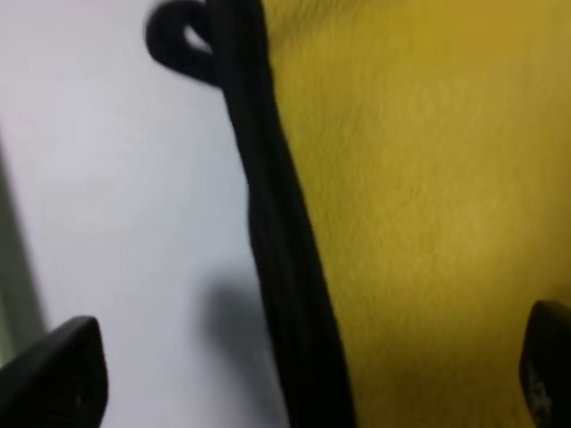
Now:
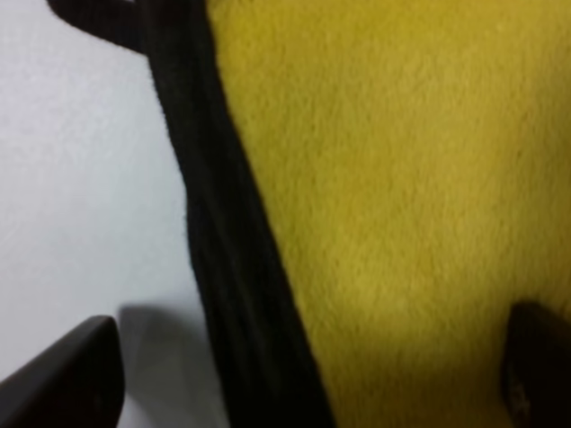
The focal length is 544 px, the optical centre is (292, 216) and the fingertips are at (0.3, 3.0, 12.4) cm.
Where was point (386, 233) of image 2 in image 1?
[396, 220]
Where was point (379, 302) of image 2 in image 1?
[391, 275]
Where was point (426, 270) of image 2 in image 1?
[427, 249]
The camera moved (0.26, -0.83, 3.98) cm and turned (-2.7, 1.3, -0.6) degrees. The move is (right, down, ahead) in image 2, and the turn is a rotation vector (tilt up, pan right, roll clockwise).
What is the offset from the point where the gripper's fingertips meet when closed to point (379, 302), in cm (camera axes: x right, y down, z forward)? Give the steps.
Match in image 1: (391, 275)
Lens distortion: small
Corrected for the turn = (391, 275) rotated by (2.7, -1.3, 0.6) degrees = (377, 250)
Parallax in y = 250 - 302 = -52 px
Pixels from centre = 250 - 216 = 34 px
Depth = (focal length * move down - pixels from centre * move ahead) / parallax = (544 * (-0.83) - 34 * 3.98) / (-52) = (-451.52 - 135.32) / (-52) = -586.84 / (-52) = 11.3 cm
Right of the camera = (x - centre x) * depth / focal length = (379 - 292) * 11.3 / 544 = 1.8 cm
Down from the camera = (y - centre y) * depth / focal length = (302 - 216) * 11.3 / 544 = 1.8 cm
From the fingertips = (right, down, depth) - fingertips = (1.8, 1.8, 11.3) - (0.3, 3.0, 12.4) = (1.5, -1.2, -1.1) cm
Is that point where the fingertips would close? maybe
